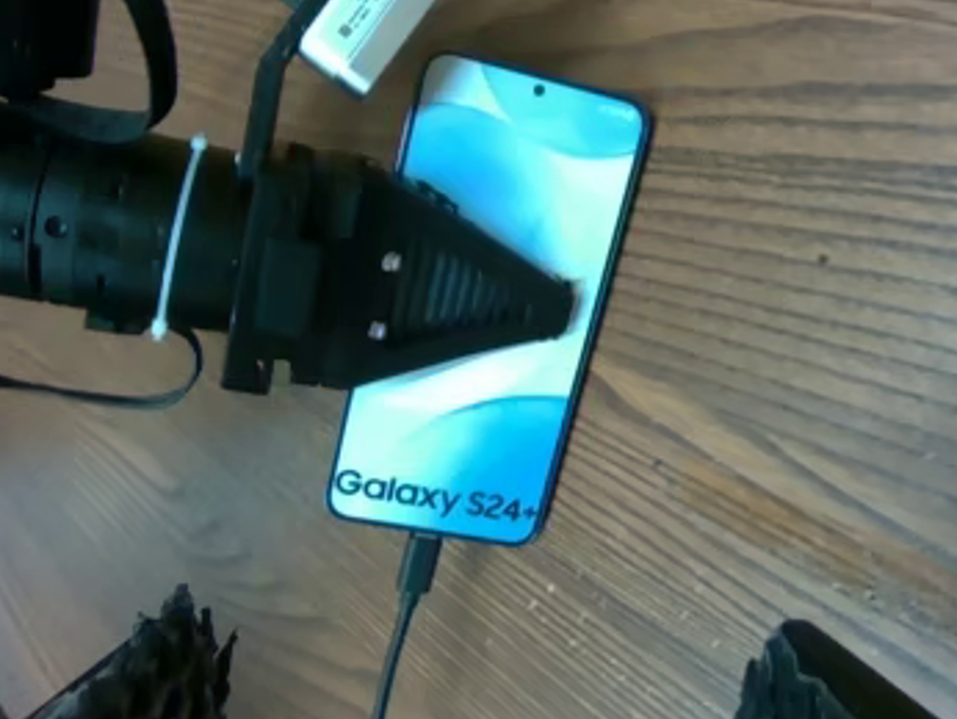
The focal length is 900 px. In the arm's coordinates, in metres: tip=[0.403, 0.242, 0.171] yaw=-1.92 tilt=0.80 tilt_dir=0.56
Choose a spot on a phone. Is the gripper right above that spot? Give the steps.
Phone: pixel (526, 142)
Spot straight below the gripper: (948, 487)
Offset right in the picture ≈ -0.116 m
Offset up in the picture ≈ 0.102 m
Picture right, in the arm's axes = (cos(yaw), sin(yaw)) = (cos(-1.92), sin(-1.92)) = (-0.342, -0.940)
Picture up, in the arm's axes = (-sin(yaw), cos(yaw)) = (0.940, -0.342)
Move = offset right * picture right + offset up * picture up = -0.116 * (-0.342, -0.940) + 0.102 * (0.940, -0.342) = (0.136, 0.074) m
Goal = tip + move = (0.403, 0.242) + (0.136, 0.074) = (0.539, 0.316) m
Length of the move = sqrt(0.136^2 + 0.074^2) = 0.155 m
Lined up (within 0.02 m)? 0.155 >= 0.02, so no
